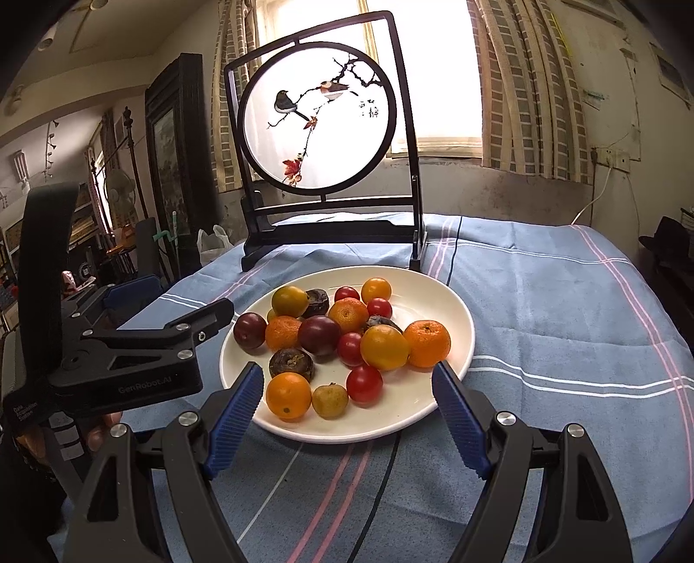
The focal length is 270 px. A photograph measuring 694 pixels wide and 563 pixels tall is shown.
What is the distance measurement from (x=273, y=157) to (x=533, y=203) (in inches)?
38.49

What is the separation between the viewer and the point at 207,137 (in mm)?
1250

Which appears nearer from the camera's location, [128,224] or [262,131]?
[262,131]

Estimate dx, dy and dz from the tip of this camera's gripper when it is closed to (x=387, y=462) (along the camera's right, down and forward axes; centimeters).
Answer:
(2.7, 8.5, 3.6)

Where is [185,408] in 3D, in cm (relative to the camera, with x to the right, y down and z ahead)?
(-17.0, 11.8, 22.3)

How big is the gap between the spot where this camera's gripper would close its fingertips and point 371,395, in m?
0.084

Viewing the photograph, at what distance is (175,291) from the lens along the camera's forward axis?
0.457 meters

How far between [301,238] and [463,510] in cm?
50.0

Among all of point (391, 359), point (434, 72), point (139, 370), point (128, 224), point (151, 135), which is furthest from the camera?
point (128, 224)

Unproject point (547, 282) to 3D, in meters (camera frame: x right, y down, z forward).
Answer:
(0.300, -0.019, 0.323)

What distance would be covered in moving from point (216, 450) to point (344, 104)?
1.551 feet

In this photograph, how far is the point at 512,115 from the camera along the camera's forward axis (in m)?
0.591

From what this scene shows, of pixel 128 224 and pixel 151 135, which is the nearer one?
pixel 151 135

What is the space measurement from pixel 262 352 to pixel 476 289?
28.9 centimetres

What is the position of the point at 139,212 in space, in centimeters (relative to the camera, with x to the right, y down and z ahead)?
(-180.1, -70.9, 168.5)

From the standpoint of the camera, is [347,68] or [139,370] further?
[347,68]

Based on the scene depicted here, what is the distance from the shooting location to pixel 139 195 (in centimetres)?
156.6

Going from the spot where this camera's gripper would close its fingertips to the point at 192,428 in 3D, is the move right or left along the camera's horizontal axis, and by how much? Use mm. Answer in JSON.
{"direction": "left", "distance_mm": 51}

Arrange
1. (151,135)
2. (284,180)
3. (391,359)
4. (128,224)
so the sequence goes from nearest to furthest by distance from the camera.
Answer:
(391,359) → (284,180) → (151,135) → (128,224)

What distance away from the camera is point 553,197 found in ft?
2.572

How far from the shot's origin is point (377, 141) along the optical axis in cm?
38.6

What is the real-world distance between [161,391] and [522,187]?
1169mm

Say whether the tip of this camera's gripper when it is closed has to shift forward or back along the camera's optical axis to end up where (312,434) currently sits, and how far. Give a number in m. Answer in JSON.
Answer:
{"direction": "forward", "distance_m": 0.046}

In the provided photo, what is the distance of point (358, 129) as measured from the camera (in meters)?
0.381

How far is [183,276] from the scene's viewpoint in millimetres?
1615

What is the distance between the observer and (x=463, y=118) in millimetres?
836

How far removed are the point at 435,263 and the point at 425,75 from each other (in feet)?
3.133
